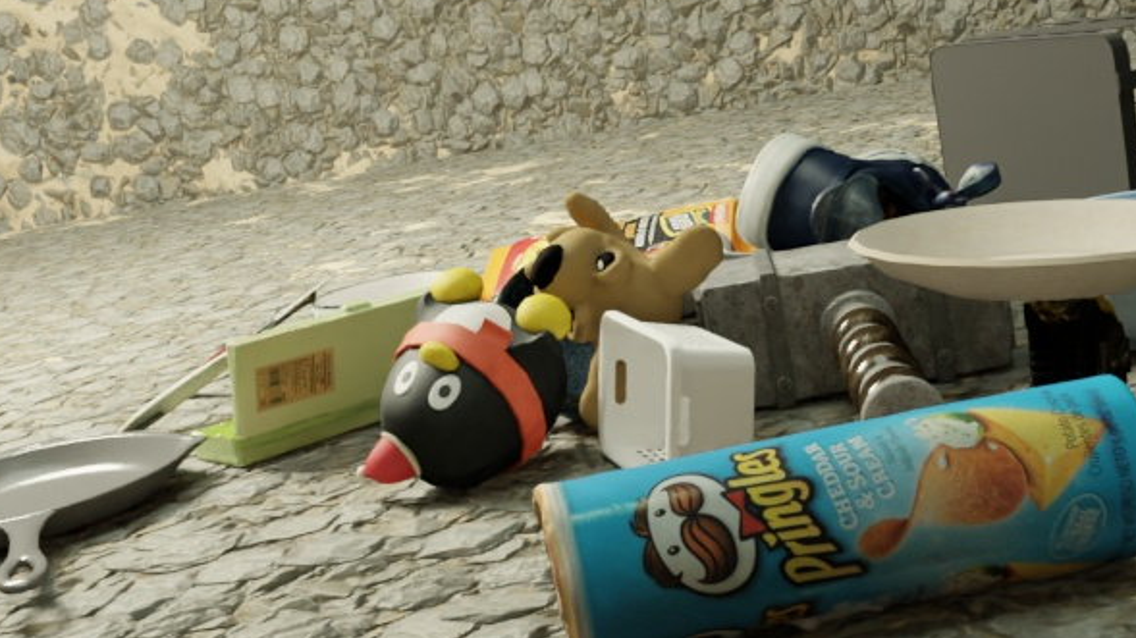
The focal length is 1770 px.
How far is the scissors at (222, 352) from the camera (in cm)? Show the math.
Opposite edges: (129, 431), (316, 288)
Physical size parallel to the image plane ≈ 17.1 cm
Size in pixels = √((316 − 129)² + (431 − 288)²) = 235 px
Distance = focal length × physical size / size in pixels = 1770 × 17.1 / 235 = 128.8 cm
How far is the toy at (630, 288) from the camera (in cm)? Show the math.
Opposite edges: (713, 228), (580, 420)
Physical size parallel to the image plane ≈ 13.4 cm
Size in pixels = √((713 − 580)² + (420 − 228)²) = 234 px
Distance = focal length × physical size / size in pixels = 1770 × 13.4 / 234 = 101.4 cm
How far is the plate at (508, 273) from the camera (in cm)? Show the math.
Opposite edges: (485, 271), (712, 270)
Physical size parallel to the image plane ≈ 15.4 cm
Size in pixels = √((712 − 485)² + (271 − 270)²) = 227 px
Distance = focal length × physical size / size in pixels = 1770 × 15.4 / 227 = 120.1 cm
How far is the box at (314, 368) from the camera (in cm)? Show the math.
Opposite edges: (195, 457), (433, 273)
Physical size parallel to the image plane ≈ 19.7 cm
Size in pixels = √((433 − 195)² + (457 − 273)²) = 301 px
Distance = focal length × physical size / size in pixels = 1770 × 19.7 / 301 = 115.8 cm
